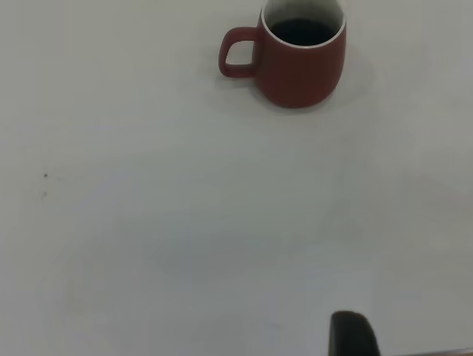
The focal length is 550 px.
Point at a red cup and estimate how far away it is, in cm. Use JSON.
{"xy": [301, 57], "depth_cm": 50.9}
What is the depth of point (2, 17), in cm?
62.3
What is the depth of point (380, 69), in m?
0.601
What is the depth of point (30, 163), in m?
0.546
